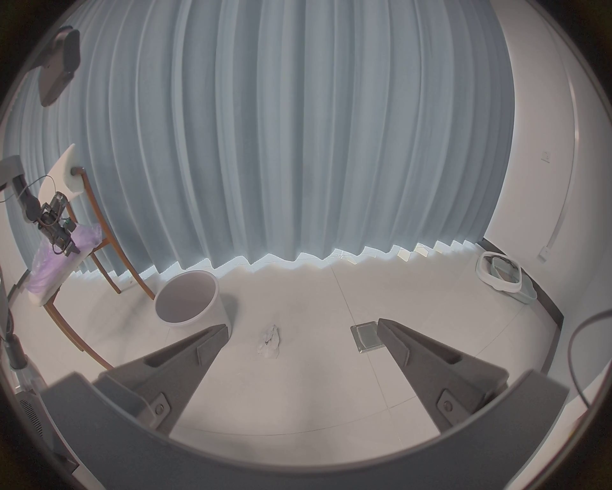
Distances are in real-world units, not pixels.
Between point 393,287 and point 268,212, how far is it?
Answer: approximately 735 mm
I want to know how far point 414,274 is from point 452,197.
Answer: approximately 527 mm
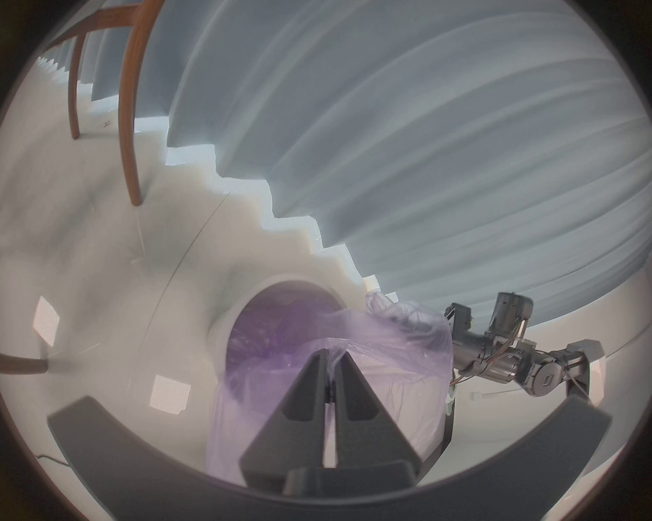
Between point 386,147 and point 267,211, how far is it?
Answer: approximately 399 mm
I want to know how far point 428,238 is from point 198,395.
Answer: approximately 736 mm
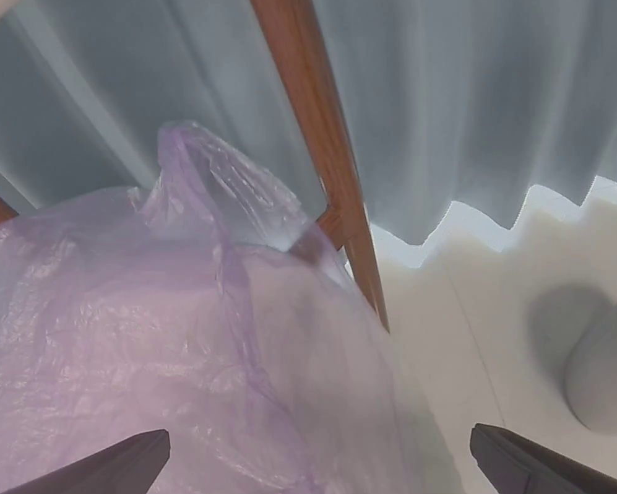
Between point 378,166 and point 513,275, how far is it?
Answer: approximately 376 mm
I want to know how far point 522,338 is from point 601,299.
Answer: approximately 217 mm
